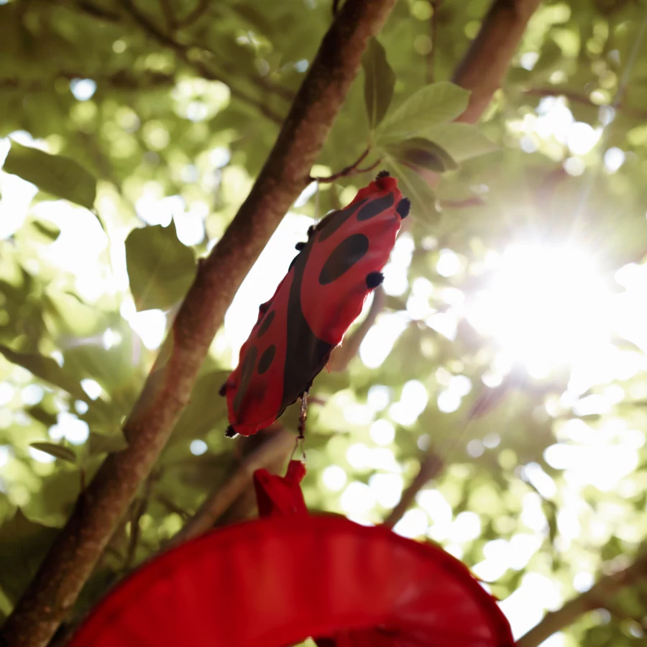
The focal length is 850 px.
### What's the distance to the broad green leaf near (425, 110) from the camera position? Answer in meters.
Its depth is about 0.780 meters.

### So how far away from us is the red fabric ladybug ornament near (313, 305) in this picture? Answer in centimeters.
65.1 centimeters, roughly.

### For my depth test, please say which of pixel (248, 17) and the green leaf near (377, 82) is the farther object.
Pixel (248, 17) is deeper.

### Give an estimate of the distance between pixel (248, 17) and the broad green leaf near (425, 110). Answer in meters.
Estimated: 0.469 meters.

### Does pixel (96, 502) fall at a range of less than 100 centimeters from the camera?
Yes.

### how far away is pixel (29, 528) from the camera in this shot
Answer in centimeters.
Maybe 88.9 centimeters.

